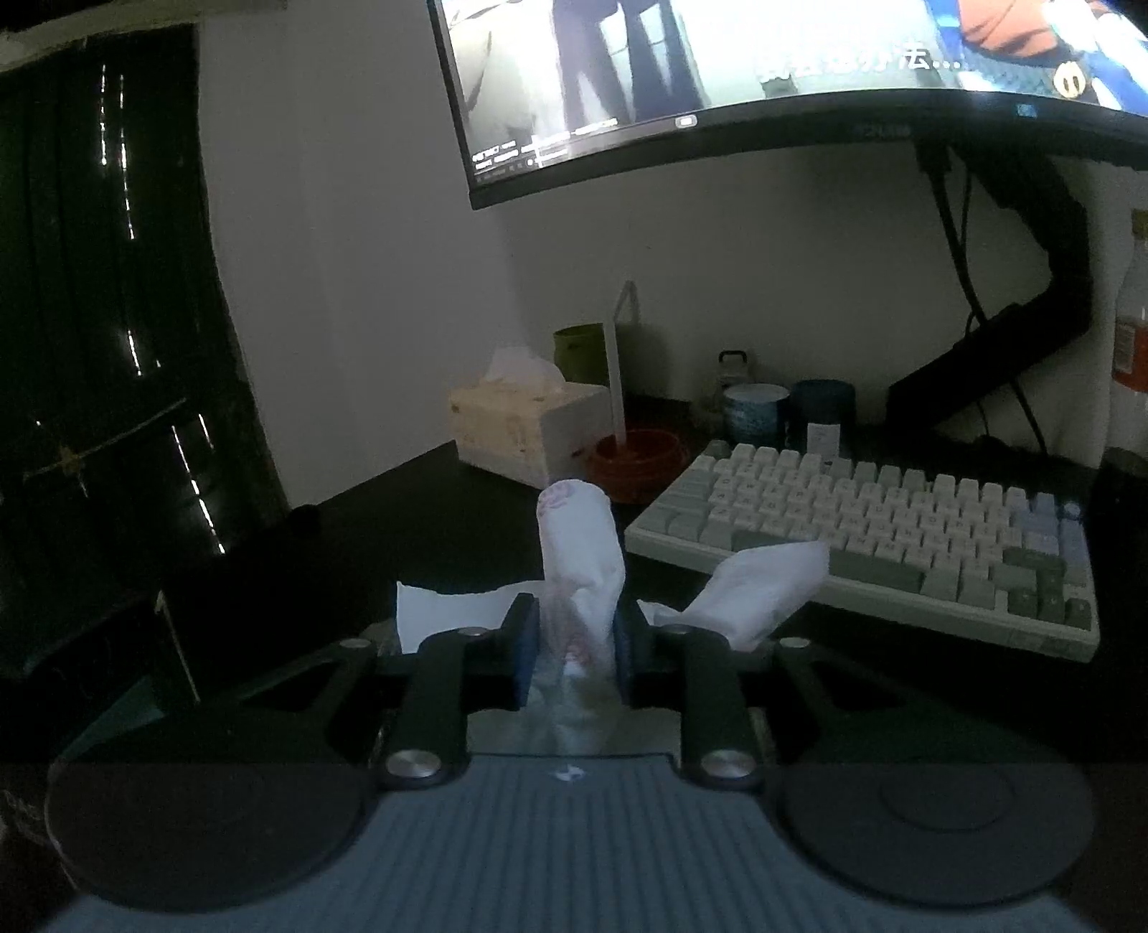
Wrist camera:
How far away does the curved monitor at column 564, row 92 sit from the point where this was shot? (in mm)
303mm
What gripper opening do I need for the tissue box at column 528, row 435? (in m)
0.088m
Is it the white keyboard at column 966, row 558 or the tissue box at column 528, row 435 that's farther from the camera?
the tissue box
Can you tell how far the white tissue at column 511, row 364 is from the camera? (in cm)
53.6cm
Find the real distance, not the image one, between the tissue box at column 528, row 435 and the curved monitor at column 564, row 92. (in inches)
11.1in
